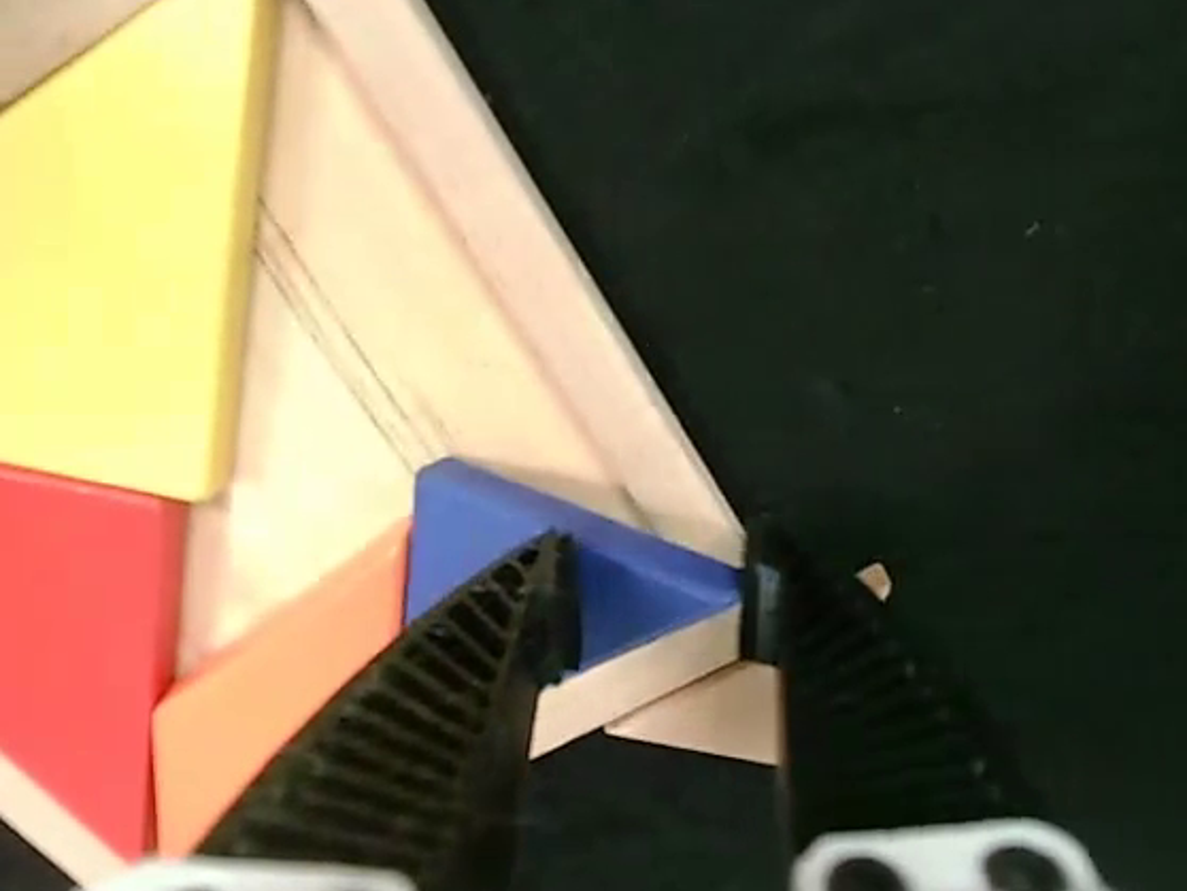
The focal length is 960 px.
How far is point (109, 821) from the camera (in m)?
0.151
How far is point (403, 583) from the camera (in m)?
0.137
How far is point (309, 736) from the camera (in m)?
0.092
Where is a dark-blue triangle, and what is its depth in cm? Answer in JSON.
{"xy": [645, 587], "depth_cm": 13.0}
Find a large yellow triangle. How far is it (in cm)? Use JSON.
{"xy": [130, 152], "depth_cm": 11.4}
